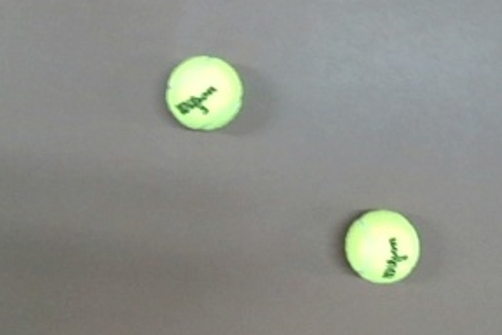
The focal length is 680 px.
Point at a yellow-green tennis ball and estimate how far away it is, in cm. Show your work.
Position in the image: (203, 88)
Edges: (166, 93), (241, 93)
Apparent span = 241 − 166 = 75 px
True span ≈ 6.8 cm
Depth = focal length × true span ÷ apparent span = 680 × 6.8 ÷ 75 = 61.7 cm
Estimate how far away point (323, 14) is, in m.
0.660
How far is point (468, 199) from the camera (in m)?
0.672
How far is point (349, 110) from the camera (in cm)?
66.6
